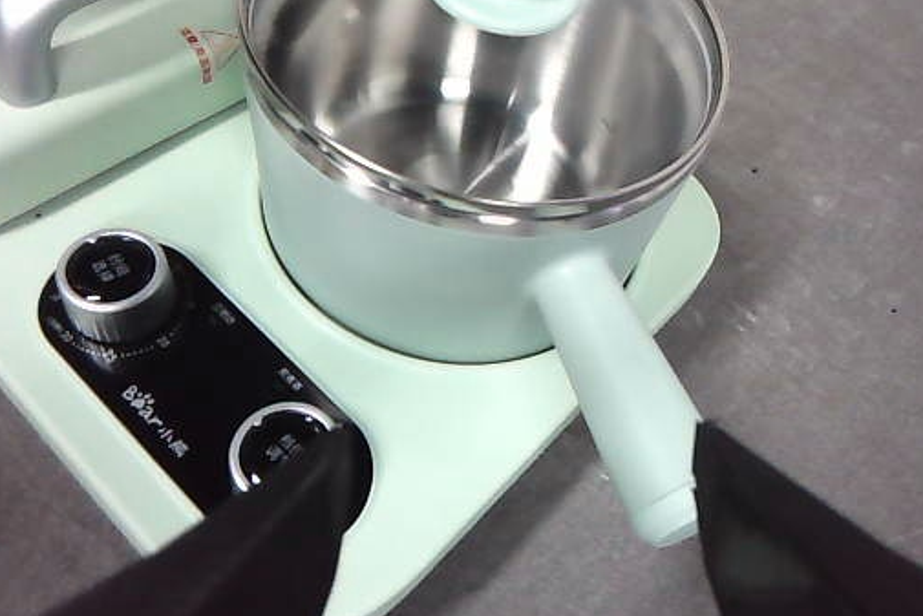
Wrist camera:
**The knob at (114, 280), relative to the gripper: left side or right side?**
Left, no doubt.

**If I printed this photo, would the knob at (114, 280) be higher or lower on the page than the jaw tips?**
In the photo, the knob at (114, 280) appears higher than the jaw tips.

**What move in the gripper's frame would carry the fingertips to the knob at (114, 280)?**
Move the gripper 0.130 m to the left, 0.031 m down and 0.139 m forward.

